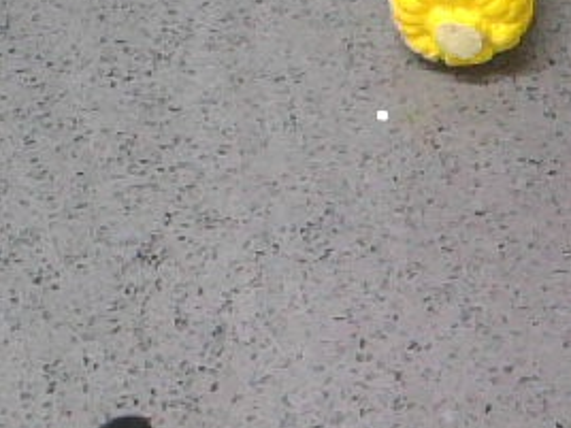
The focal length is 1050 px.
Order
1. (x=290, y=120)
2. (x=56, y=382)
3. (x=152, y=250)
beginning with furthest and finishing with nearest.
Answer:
(x=290, y=120) → (x=152, y=250) → (x=56, y=382)

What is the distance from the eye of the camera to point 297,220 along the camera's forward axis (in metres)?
0.34

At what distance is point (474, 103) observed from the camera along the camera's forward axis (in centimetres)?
36.2

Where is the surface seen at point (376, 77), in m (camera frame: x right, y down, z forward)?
(0.032, -0.049, 0.372)

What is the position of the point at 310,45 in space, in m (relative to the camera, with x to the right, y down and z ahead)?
(0.009, -0.061, 0.383)

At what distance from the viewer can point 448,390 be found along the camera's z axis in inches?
11.72

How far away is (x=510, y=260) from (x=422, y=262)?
0.090ft

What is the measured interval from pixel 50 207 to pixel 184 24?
9.0cm

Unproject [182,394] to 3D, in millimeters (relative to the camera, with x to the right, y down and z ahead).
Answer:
(-28, 51, 304)

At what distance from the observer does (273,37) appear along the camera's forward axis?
0.39 meters

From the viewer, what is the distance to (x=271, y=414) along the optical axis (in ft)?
0.98

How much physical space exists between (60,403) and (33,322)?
0.03 m

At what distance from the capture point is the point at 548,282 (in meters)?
0.32

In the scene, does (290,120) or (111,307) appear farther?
(290,120)

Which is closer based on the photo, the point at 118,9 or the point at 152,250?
the point at 152,250

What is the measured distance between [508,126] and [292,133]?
7.4cm

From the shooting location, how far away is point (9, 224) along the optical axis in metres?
0.34

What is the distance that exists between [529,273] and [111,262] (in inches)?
5.05

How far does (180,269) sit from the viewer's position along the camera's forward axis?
32.9 cm

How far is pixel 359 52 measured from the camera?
1.248ft

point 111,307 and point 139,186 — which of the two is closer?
point 111,307

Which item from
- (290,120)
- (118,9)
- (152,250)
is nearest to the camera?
(152,250)

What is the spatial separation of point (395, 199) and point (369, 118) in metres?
0.04
